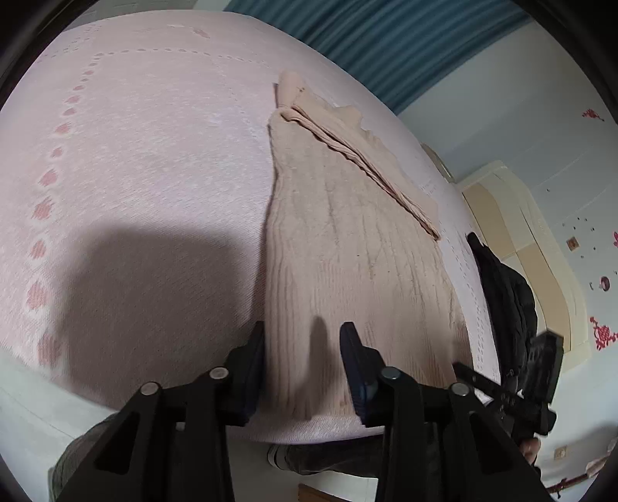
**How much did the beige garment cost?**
I can't tell the garment's price from the photo.

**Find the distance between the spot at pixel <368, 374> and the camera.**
About 7.8 cm

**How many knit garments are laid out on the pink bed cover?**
There is one knit garment on the bed cover.

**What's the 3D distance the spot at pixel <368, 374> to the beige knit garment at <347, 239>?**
About 13.8 cm

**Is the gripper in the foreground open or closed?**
It is open.

